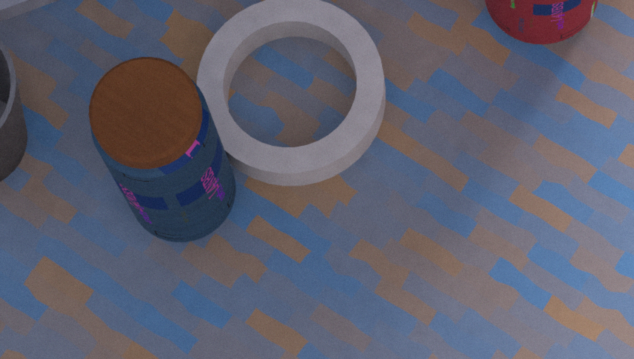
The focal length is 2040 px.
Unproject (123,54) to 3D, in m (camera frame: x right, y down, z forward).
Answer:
(-0.113, -0.073, 1.192)

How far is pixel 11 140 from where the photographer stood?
3.700 ft

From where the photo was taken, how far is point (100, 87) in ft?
3.375

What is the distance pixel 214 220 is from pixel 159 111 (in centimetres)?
12.7

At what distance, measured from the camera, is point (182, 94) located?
1.024 meters

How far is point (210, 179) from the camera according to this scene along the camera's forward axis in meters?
1.082

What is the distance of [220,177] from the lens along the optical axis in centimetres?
109.9

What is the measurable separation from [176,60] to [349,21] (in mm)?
106

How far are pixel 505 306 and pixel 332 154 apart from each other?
0.419 ft

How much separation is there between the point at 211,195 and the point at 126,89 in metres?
0.099

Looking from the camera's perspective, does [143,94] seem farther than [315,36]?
No

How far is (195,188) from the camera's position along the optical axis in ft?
3.517

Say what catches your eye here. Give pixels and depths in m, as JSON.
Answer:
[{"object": "jar", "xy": [162, 149], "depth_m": 1.016}]

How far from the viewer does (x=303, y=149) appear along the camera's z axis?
1.140m

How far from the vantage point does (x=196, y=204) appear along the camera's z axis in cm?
109.4

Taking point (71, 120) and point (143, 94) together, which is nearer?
point (143, 94)

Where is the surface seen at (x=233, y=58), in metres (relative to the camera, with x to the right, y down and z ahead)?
(-0.048, -0.069, 1.167)
